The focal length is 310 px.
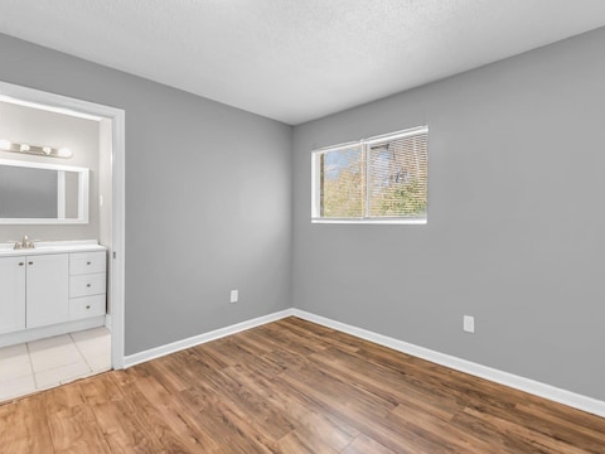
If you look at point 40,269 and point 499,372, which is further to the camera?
point 40,269

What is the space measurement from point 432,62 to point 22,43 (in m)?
2.92

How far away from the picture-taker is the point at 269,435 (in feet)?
5.93

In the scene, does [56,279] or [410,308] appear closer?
[410,308]

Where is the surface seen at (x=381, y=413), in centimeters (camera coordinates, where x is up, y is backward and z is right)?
(-120, -194, 52)

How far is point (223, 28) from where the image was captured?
6.72 ft

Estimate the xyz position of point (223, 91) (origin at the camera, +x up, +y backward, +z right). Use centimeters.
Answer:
(130, -306, -73)

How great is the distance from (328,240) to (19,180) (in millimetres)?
3425

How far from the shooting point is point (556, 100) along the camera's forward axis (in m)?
1.91

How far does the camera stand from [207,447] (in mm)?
1757

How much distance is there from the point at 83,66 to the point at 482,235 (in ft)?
11.0

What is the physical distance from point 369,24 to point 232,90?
156 centimetres

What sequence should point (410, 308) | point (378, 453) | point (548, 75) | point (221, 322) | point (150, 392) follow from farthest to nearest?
point (221, 322) → point (410, 308) → point (150, 392) → point (548, 75) → point (378, 453)

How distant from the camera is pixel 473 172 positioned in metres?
2.33

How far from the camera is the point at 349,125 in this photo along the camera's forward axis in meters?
3.31

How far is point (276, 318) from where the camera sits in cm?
384

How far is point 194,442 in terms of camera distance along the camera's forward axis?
5.92 ft

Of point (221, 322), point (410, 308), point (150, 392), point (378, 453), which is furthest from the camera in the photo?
point (221, 322)

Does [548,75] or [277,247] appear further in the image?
[277,247]

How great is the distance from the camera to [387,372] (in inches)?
96.1

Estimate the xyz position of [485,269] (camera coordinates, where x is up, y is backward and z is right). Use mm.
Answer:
(-333, -2266, 1457)

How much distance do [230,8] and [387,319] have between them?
2754 mm

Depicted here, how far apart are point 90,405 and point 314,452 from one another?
62.1 inches
